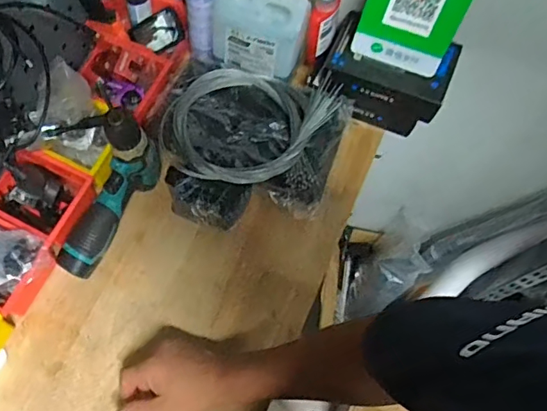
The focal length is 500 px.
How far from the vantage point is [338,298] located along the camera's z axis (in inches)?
50.98

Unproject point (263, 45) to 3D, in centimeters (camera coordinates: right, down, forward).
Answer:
(-1.5, -20.9, 66.9)

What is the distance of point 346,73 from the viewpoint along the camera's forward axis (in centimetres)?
72.2

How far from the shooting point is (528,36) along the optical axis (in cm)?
80.3

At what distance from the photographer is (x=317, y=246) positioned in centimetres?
69.5

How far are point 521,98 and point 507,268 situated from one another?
13.97 inches

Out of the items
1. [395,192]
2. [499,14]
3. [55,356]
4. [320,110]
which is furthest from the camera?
[395,192]

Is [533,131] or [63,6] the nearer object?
[63,6]

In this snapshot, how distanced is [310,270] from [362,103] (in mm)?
250

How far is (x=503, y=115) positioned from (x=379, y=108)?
0.285 metres

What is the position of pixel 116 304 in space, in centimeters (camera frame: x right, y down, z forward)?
(-20.9, 13.2, 64.0)

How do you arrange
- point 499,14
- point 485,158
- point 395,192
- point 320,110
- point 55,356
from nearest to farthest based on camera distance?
point 55,356 < point 320,110 < point 499,14 < point 485,158 < point 395,192

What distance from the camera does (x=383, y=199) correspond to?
3.846ft

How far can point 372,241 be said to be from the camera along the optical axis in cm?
126.6

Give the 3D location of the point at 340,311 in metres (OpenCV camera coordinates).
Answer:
(0.165, 0.268, 1.300)

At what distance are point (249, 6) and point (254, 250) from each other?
0.316 m

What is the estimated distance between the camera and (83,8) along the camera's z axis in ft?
2.260

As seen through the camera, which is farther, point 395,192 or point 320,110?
point 395,192

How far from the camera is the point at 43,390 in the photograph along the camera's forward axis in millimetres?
583

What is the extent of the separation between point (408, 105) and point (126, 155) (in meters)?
0.382

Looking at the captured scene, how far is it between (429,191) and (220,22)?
59.5 cm

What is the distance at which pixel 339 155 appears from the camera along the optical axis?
73.8 cm

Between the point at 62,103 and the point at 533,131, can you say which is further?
the point at 533,131
